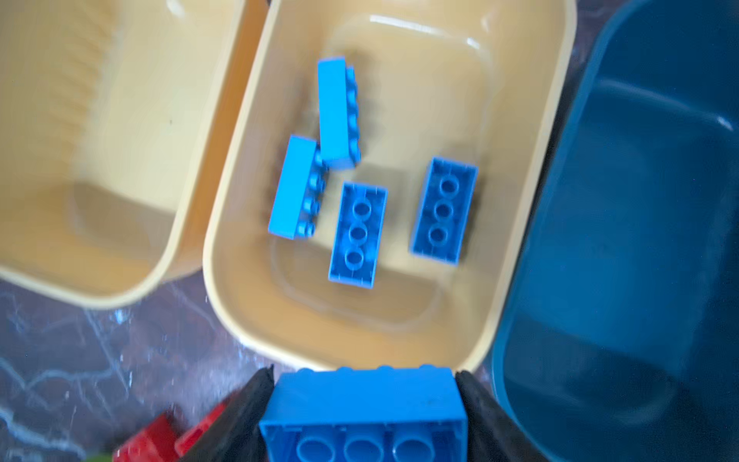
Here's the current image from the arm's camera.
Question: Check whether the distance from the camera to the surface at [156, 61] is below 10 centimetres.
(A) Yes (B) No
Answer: B

